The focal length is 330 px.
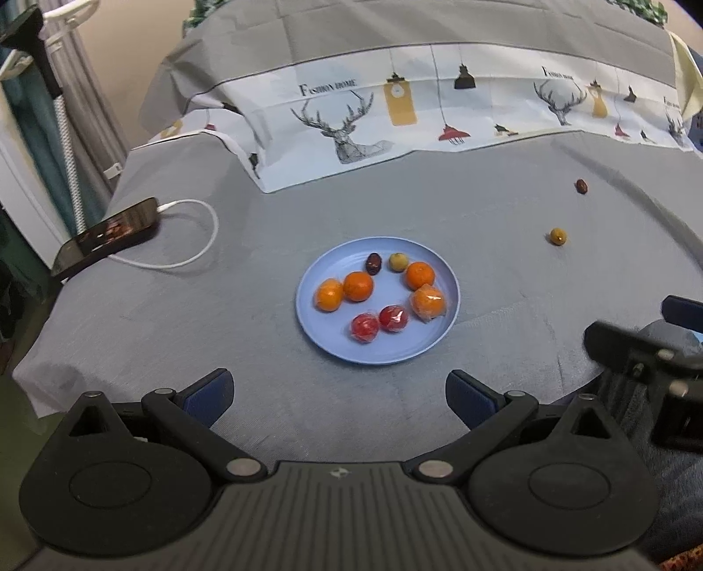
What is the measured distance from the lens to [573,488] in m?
0.044

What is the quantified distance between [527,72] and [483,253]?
572 millimetres

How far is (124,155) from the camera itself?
0.813m

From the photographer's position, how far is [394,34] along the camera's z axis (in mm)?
550

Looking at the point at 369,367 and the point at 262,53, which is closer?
the point at 369,367

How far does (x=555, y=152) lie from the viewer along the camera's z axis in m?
0.576

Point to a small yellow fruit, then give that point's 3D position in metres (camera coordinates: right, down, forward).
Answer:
[557,236], at (0.329, -0.086, 0.416)

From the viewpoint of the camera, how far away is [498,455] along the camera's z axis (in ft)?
0.200

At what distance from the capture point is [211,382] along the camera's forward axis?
11.8 cm

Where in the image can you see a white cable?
(193,259)

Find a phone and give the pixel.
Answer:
(108, 235)

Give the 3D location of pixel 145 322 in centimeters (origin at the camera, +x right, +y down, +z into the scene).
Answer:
(-18.7, 2.8, 27.0)

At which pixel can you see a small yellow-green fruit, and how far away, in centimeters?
[398, 262], 42.5 centimeters

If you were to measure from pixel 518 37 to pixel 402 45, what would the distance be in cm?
31.0

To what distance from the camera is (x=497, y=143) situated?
24.49 inches

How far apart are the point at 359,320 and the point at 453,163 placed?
0.422m

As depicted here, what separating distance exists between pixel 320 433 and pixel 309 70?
70.1 cm

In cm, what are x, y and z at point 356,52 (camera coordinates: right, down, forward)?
(3.1, -53.2, 58.2)

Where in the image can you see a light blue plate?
[317,338]

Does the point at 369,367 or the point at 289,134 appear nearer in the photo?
the point at 369,367

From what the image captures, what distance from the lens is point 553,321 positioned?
347mm

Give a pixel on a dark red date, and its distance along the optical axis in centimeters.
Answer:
(581, 186), 48.9 centimeters

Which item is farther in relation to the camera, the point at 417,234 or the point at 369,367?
the point at 417,234
